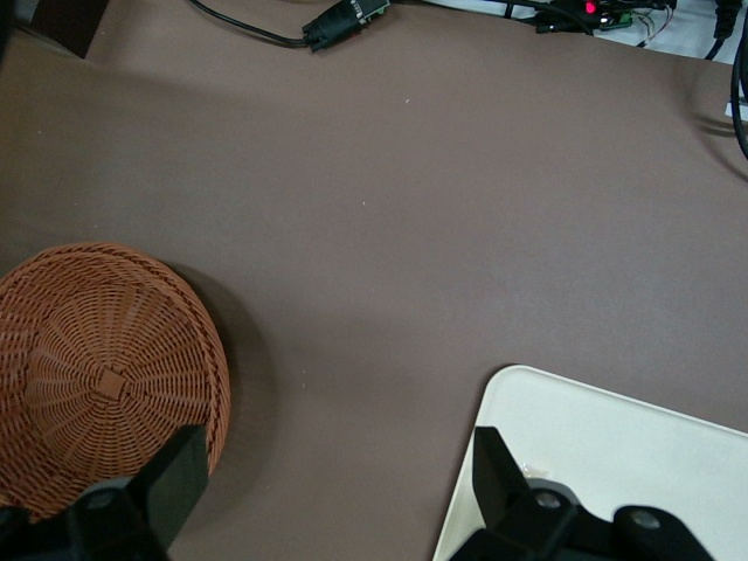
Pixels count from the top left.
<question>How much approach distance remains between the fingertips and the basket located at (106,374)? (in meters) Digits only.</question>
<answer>0.300</answer>
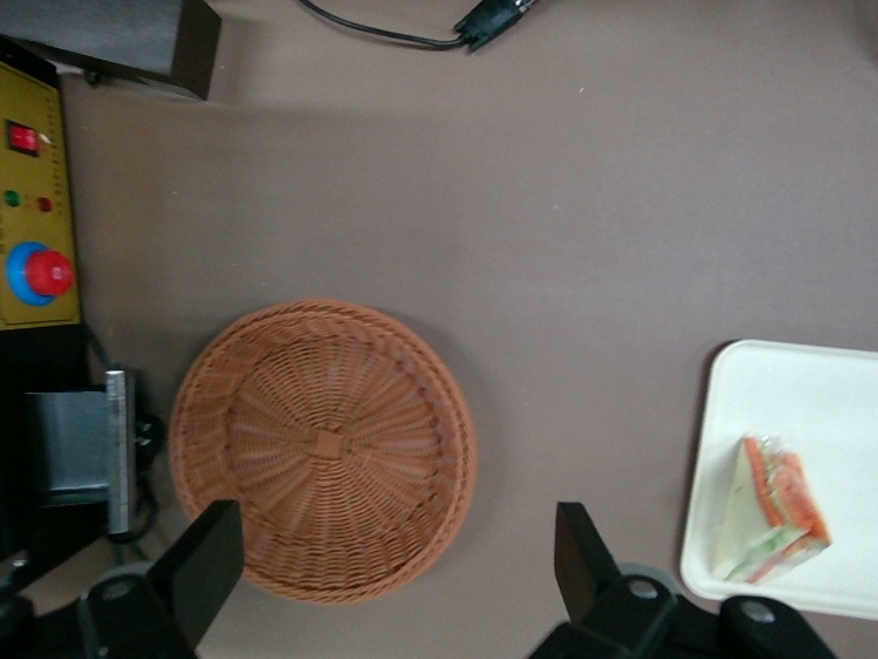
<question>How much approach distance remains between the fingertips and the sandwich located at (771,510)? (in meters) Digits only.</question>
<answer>0.269</answer>
